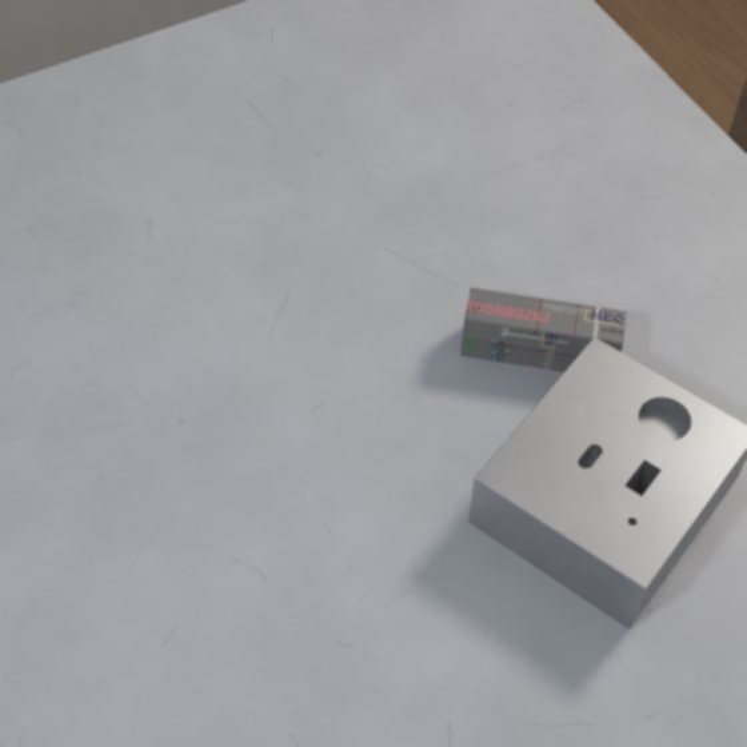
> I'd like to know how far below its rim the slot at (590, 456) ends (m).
about 0.011 m
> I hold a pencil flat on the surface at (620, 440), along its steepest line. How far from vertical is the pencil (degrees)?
about 90 deg
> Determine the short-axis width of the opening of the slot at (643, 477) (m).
about 0.009 m
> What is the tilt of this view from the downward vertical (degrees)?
about 35 deg
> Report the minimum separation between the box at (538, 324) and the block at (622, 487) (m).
about 0.006 m
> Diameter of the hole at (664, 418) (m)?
about 0.025 m
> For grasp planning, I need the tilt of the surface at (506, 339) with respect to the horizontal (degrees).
about 90 deg
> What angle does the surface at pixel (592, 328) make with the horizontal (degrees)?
about 0 deg
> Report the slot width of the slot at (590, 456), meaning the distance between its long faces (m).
about 0.007 m
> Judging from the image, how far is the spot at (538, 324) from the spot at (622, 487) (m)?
about 0.103 m
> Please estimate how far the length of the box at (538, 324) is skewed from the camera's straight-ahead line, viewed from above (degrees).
about 80 deg
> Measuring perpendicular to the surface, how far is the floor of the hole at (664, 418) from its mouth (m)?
about 0.009 m
